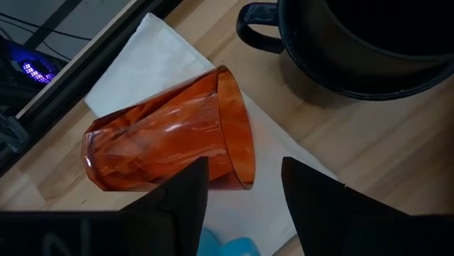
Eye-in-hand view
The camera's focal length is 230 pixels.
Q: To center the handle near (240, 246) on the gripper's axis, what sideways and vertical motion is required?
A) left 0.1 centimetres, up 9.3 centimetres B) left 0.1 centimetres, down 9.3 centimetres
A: B)
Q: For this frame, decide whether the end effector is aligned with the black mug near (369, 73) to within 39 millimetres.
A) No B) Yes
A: A)
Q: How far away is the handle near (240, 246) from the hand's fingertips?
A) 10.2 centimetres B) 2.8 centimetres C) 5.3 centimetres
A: A)
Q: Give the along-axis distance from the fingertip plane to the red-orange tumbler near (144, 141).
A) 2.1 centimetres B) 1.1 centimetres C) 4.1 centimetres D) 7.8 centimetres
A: C)
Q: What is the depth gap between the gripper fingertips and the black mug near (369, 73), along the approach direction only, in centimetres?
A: 0.8 centimetres.
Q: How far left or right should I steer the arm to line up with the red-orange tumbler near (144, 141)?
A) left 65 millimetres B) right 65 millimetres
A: A)
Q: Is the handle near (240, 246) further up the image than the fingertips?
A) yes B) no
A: B)
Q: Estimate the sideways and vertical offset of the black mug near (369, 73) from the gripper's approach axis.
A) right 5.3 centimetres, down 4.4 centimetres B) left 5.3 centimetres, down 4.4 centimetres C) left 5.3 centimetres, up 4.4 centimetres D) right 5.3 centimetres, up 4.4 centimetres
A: D)
